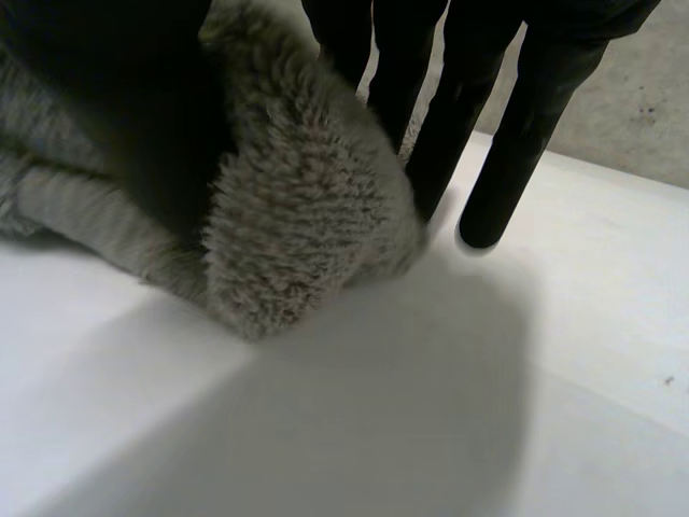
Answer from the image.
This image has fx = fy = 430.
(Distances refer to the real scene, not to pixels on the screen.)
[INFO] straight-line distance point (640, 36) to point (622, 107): 0.080 meters
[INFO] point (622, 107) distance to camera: 0.527 meters
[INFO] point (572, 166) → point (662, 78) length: 0.136 meters
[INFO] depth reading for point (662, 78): 0.500 meters
